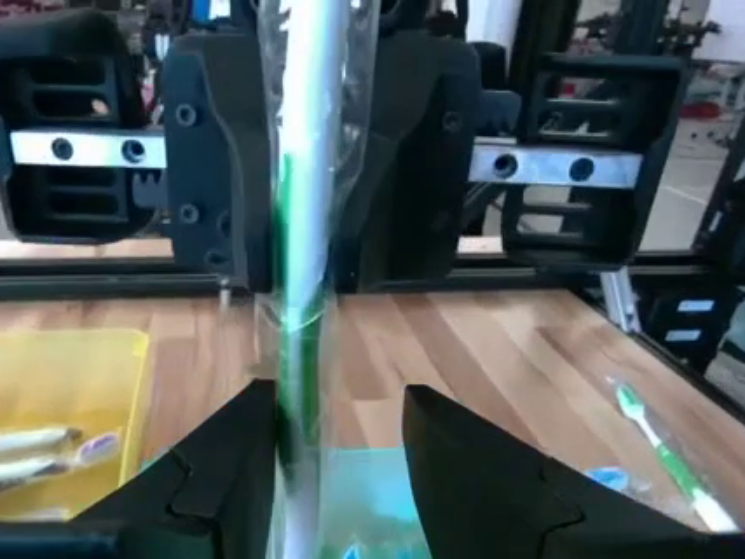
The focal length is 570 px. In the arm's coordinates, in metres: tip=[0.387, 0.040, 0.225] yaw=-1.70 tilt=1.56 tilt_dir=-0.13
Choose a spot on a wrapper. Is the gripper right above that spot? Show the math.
Wrapper: at (290, 411)
Going straight down, the gripper lands at: (341, 417)
Offset right in the picture: about -0.010 m
Offset up in the picture: about -0.007 m
Picture right, in the arm's axes = (cos(yaw), sin(yaw)) = (cos(-1.70), sin(-1.70)) = (-0.129, -0.992)
Picture up, in the arm's axes = (-sin(yaw), cos(yaw)) = (0.992, -0.129)
Move = offset right * picture right + offset up * picture up = -0.010 * (-0.129, -0.992) + (-0.007) * (0.992, -0.129) = (-0.006, 0.011) m
Goal = tip + move = (0.387, 0.040) + (-0.006, 0.011) = (0.381, 0.051) m
Distance to move = sqrt((-0.006)^2 + 0.011^2) = 0.013 m
Lined up (within 0.02 m)? 0.013 < 0.02, so yes
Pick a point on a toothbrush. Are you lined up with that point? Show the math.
Toothbrush: at (304, 208)
Going straight down, the gripper lands at: (341, 417)
Offset right in the picture: about -0.008 m
Offset up in the picture: about -0.004 m
Picture right, in the arm's axes = (cos(yaw), sin(yaw)) = (cos(-1.70), sin(-1.70)) = (-0.129, -0.992)
Picture up, in the arm's axes = (-sin(yaw), cos(yaw)) = (0.992, -0.129)
Move = offset right * picture right + offset up * picture up = -0.008 * (-0.129, -0.992) + (-0.004) * (0.992, -0.129) = (-0.003, 0.008) m
Goal = tip + move = (0.387, 0.040) + (-0.003, 0.008) = (0.384, 0.048) m
Distance to move = sqrt((-0.003)^2 + 0.008^2) = 0.009 m
Lined up (within 0.02 m)? 0.009 < 0.02, so yes
